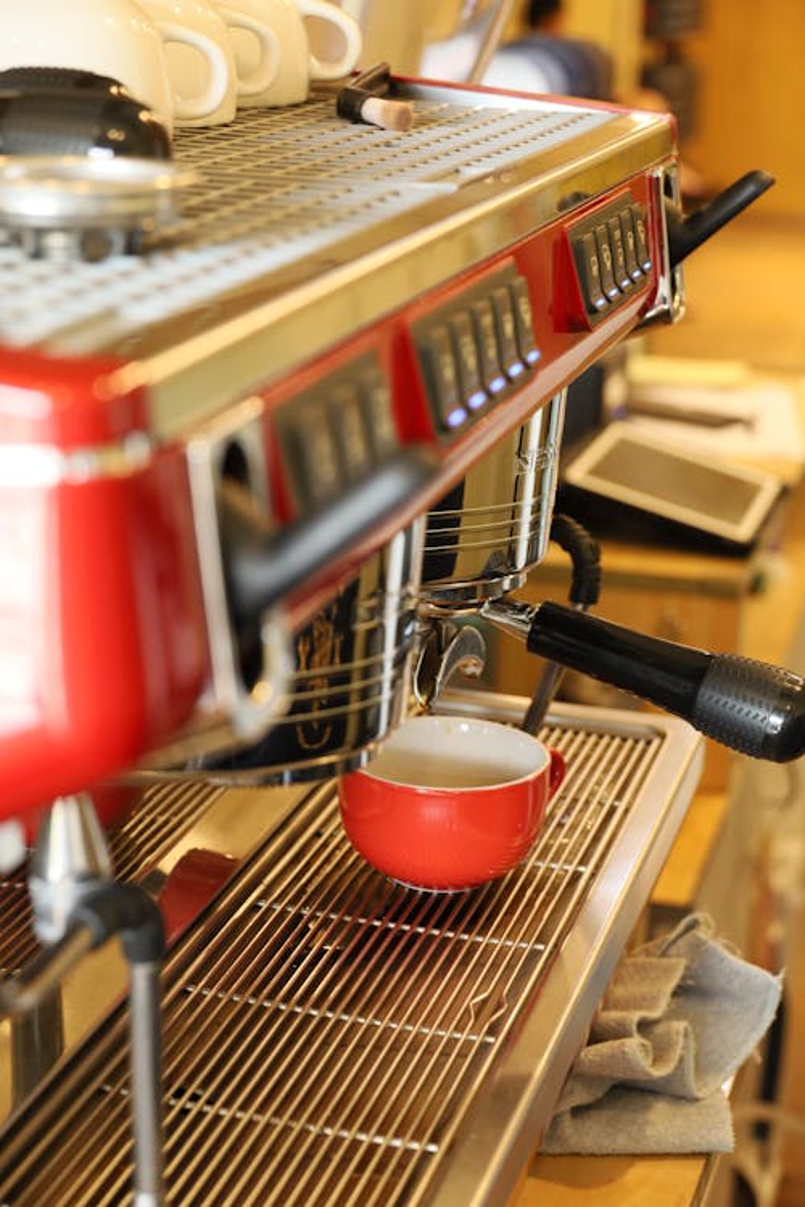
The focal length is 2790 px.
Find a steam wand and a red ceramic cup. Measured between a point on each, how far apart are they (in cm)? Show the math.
Steam wand: at (578, 599), depth ≈ 150.6 cm
Red ceramic cup: at (449, 802), depth ≈ 137.2 cm
Offset in the image plane ≈ 12.3 cm
Depth offset = 150.6 - 137.2 = 13.4 cm
Total distance = √(offset in the image plane² + depth offset²) = √(12.3² + 13.4²) = 18.2 cm
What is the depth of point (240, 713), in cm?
91.8
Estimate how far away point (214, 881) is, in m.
1.412
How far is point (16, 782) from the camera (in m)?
0.882
